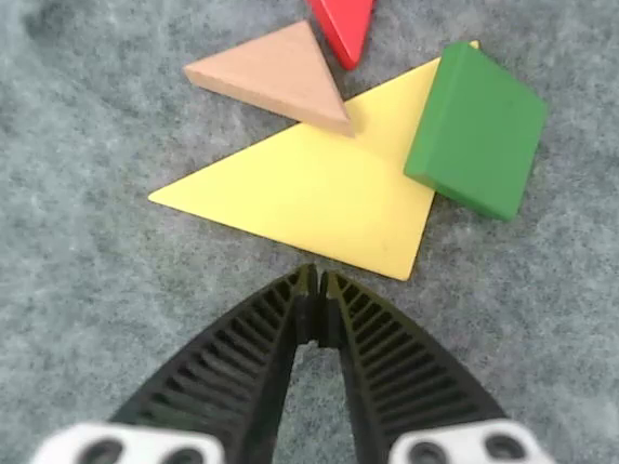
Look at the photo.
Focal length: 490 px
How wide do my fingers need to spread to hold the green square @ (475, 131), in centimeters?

3.3 cm

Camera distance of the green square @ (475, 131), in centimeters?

12.4 cm

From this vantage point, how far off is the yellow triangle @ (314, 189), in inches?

5.0 in

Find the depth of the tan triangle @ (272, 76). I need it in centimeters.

12.2 cm

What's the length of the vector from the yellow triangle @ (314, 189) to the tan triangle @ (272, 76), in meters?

0.030 m

